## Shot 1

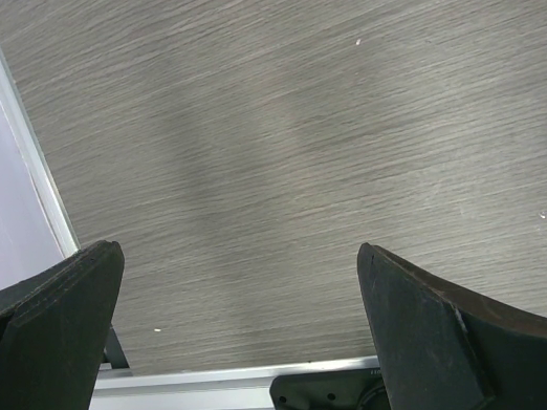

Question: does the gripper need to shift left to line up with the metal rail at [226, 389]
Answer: yes

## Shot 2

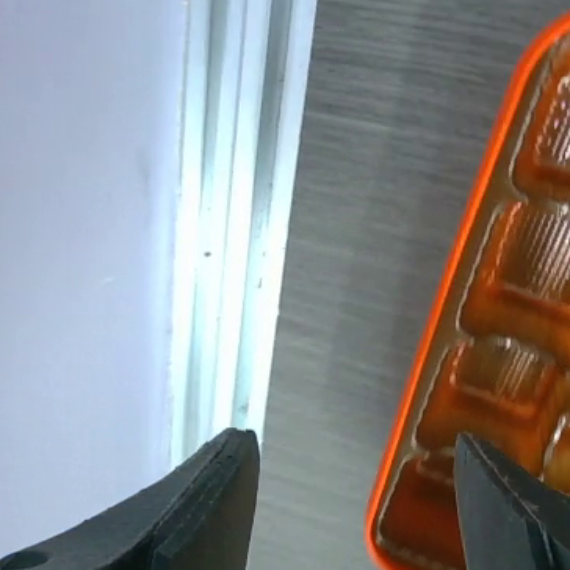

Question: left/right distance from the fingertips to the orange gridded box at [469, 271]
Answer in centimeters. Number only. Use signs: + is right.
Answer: +3.3

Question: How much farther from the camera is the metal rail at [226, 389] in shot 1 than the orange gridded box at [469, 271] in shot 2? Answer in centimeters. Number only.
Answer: 17.8

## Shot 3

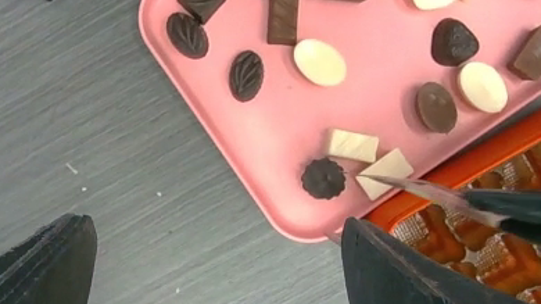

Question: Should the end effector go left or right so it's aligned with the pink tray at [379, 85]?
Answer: right

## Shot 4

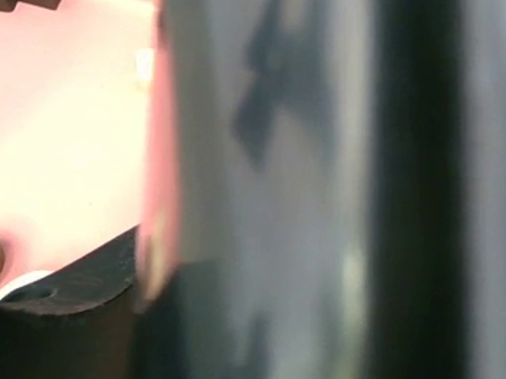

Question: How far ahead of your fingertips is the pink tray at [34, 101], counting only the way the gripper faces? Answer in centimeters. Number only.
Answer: 13.1

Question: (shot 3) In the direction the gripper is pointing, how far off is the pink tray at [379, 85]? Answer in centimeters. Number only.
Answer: 20.7

